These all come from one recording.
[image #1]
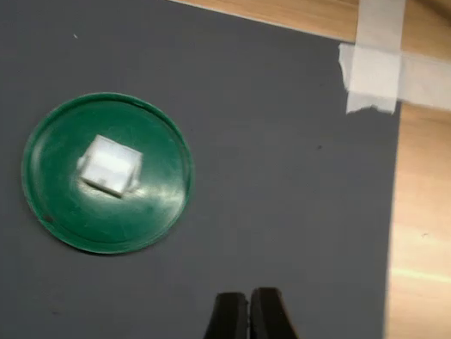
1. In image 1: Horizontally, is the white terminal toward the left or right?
Left
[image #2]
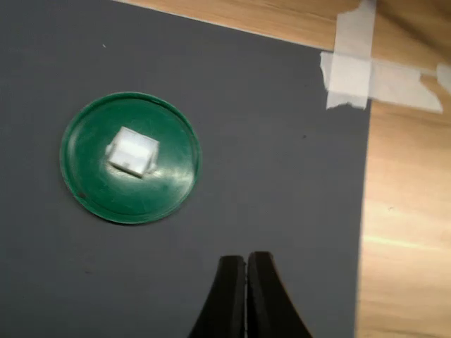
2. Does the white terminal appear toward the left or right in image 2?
Left
